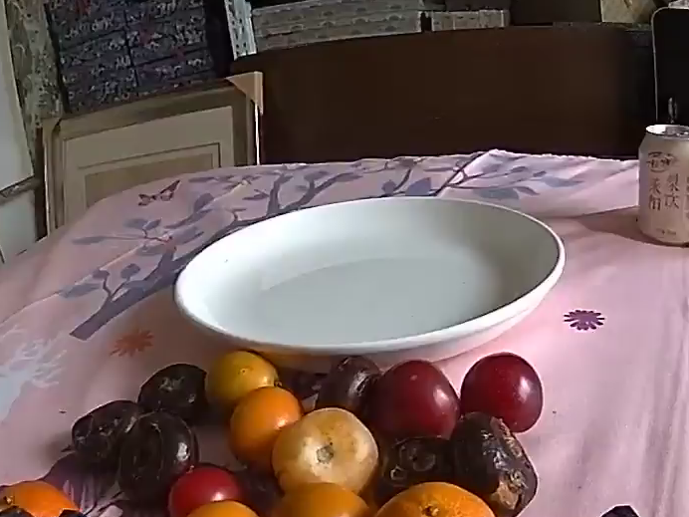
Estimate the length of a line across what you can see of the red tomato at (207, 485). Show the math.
Real span: about 3.0 cm
Opposite edges: (167, 501), (234, 476)
Apparent span = sqrt((234 - 167)^2 + (501 - 476)^2) = 72 px
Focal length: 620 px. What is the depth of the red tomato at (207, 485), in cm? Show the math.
Distance from the camera = focal length * real span / apparent span = 620 * 3.0 / 72 = 25.8 cm
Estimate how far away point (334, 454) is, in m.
0.24
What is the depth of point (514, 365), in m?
0.27
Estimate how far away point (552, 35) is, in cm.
109.2
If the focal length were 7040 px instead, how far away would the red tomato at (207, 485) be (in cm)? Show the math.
Distance from the camera = focal length * real span / apparent span = 7040 * 3.0 / 72 = 293.3 cm
